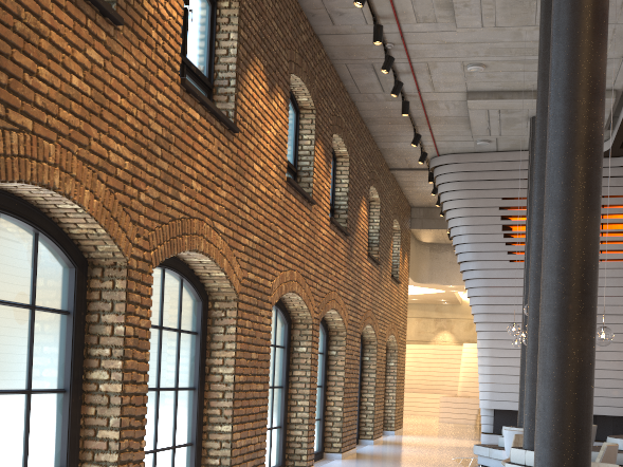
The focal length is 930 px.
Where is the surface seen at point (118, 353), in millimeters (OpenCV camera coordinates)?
(-1418, 884, 6846)

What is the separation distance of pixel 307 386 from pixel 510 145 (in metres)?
7.83

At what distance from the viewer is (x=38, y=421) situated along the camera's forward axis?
20.8ft

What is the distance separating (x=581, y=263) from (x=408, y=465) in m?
9.79

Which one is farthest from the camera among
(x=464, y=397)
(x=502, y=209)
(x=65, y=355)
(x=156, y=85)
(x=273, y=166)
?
(x=464, y=397)

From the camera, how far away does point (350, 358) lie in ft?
54.3

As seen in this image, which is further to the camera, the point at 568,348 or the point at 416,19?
the point at 416,19

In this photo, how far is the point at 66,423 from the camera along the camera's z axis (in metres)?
6.66

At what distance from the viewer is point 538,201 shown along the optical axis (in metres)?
10.6

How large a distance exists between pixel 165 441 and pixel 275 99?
440cm

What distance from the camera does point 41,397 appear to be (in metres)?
6.40

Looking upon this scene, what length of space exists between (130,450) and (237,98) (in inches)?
160

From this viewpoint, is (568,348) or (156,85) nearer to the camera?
(568,348)

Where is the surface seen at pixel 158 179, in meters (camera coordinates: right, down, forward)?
(-1.22, -0.42, 7.59)

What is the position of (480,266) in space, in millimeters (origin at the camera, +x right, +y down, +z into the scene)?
(3494, 692, 19268)

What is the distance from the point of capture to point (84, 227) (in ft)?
21.5

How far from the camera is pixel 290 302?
12883mm

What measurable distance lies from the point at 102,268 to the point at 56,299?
0.47 metres

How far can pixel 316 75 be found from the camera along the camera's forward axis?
13.4 m

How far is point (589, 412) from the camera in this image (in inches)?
237

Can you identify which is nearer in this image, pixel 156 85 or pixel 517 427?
pixel 156 85

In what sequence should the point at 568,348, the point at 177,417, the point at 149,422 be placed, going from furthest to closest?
the point at 177,417, the point at 149,422, the point at 568,348

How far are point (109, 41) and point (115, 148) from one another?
2.35 ft
